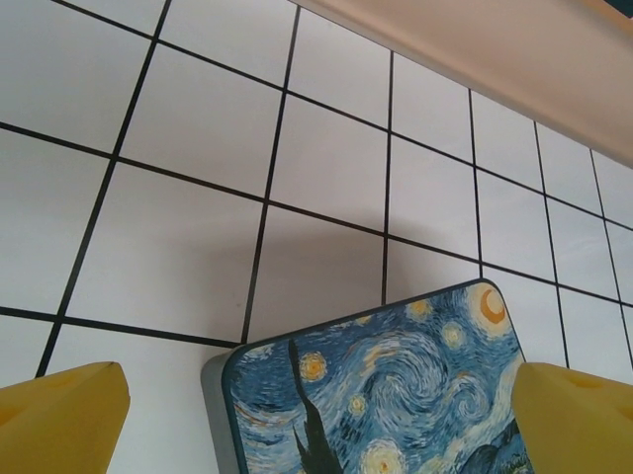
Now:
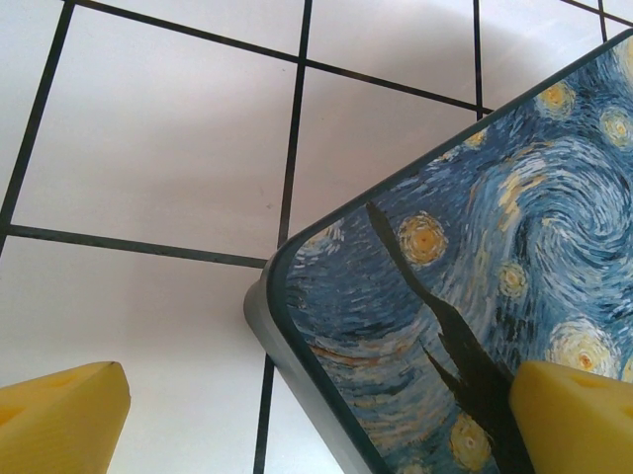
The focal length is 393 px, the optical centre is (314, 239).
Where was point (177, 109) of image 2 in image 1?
[179, 235]
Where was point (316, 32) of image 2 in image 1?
[277, 180]
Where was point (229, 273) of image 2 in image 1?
[207, 352]
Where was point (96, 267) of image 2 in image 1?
[117, 346]
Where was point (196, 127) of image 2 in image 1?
[191, 248]
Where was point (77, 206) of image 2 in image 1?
[107, 303]
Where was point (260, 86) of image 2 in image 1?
[237, 219]
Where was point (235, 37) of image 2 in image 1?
[222, 183]
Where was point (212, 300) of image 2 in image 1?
[194, 371]
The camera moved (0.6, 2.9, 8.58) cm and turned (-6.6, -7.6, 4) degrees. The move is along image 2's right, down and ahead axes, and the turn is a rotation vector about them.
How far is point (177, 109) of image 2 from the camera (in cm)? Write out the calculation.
In image 1: (179, 235)
Lens distortion: small
With the camera's turn undone = (179, 235) rotated by (6.6, 7.6, -4) degrees = (233, 198)
Shift in y = 198 - 109 = 89 px
Pixels from centre = 198 - 239 = -41 px
Depth = (focal length * move down - pixels from centre * move ahead) / shift = (393 * 2.9 - (-41) * 8.58) / 89 = (1139.7 - (-351.78)) / 89 = 1491.48 / 89 = 16.8 cm
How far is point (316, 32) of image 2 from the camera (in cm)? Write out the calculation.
In image 1: (277, 180)
Lens distortion: small
With the camera's turn undone = (277, 180) rotated by (6.6, 7.6, -4) degrees = (323, 134)
Shift in y = 134 - 32 = 102 px
Pixels from centre = 134 - 239 = -105 px
Depth = (focal length * move down - pixels from centre * move ahead) / shift = (393 * 2.9 - (-105) * 8.58) / 102 = (1139.7 - (-900.9)) / 102 = 2040.6 / 102 = 20.0 cm
